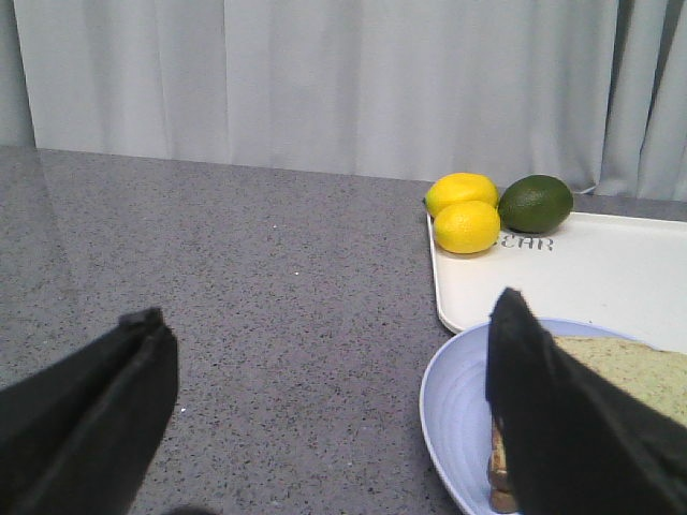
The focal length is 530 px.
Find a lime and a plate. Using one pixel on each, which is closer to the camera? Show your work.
Lime: pixel (538, 203), depth: about 58.9 cm
Plate: pixel (462, 397), depth: about 37.8 cm
Comparison: 37.8 < 58.9
Closer: plate
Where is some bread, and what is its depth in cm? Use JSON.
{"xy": [632, 370], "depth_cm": 34.3}
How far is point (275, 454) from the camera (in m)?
0.335
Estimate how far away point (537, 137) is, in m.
0.728
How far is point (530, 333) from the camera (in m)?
0.095
